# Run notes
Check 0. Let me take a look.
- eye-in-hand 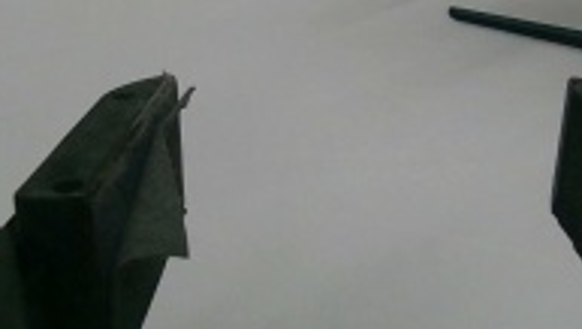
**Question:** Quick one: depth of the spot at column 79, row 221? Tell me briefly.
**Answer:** 7.2 cm from the camera.

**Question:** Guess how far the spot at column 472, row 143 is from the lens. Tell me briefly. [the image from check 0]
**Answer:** About 28.2 cm.

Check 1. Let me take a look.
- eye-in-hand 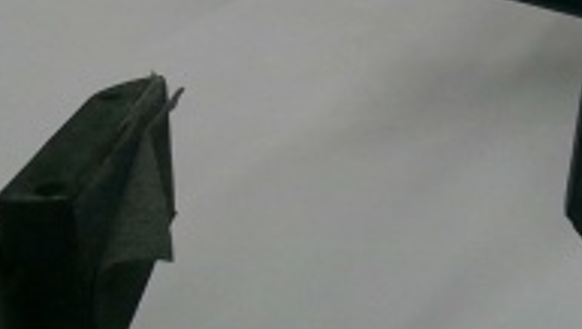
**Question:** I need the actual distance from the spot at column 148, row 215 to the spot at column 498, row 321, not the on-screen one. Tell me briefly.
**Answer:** Around 24.2 cm.

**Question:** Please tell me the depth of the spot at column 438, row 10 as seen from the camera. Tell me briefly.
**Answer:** Close to 42.3 cm.

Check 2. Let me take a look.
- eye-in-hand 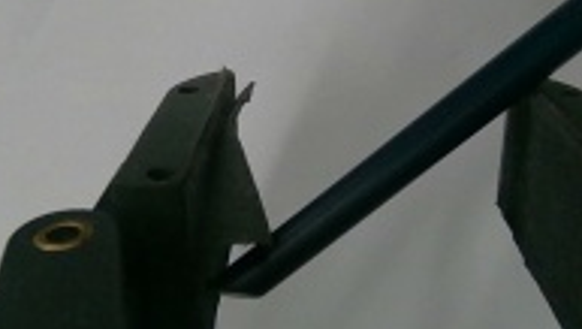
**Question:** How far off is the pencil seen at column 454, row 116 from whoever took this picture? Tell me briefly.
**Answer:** Its depth is about 9.5 cm.

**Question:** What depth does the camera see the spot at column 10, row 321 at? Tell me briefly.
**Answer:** Close to 6.1 cm.

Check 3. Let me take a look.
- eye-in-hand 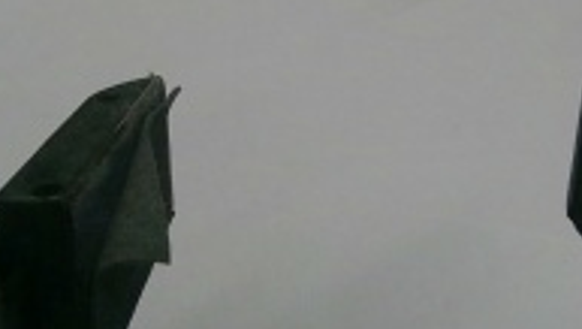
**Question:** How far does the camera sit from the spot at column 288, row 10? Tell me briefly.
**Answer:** I'd estimate 32.4 cm.

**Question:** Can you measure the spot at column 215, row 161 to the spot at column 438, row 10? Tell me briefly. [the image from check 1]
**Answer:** Best guess: 18.7 cm.

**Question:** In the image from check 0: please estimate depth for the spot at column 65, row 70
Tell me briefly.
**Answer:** Somewhere near 30.5 cm.

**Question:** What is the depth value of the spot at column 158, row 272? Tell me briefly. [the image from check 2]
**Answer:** About 8.0 cm.

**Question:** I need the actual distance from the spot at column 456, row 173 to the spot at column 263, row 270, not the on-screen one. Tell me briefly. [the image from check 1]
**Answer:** Best guess: 11.6 cm.

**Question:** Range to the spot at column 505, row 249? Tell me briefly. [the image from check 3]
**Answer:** Close to 24.2 cm.

